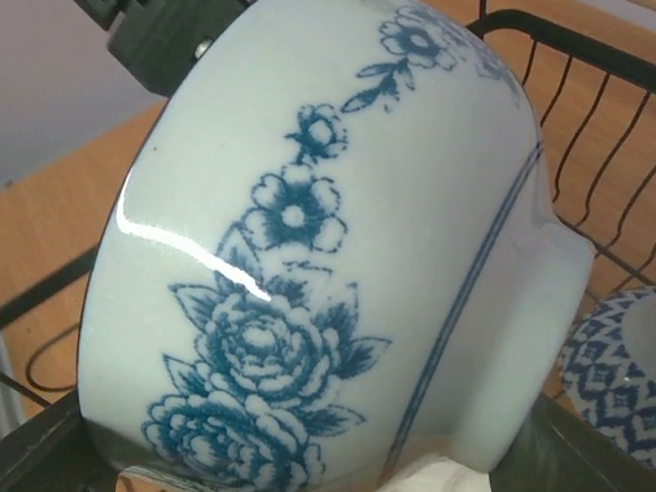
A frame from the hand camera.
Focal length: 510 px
Work out how far the spot at <174, 254> is from the camera's viewpoint. Use meters. 0.066 metres
i need the depth for the spot at <36, 97>
Use meters. 0.577 metres
Can you measure the spot at <36, 97> to the spot at <385, 455>? Use meters. 0.646 metres
Roughly how much farther back than the spot at <138, 207> is the spot at <123, 104>? Use meters. 0.574 metres
dist the spot at <35, 69> to the spot at <629, 356>? Use meters. 0.624 metres
Please tell me the depth of the spot at <385, 455> as seen from the camera. Use meters. 0.077 metres
Which lies at a shorter distance from the camera: the spot at <629, 356> or the spot at <35, 69>? the spot at <629, 356>
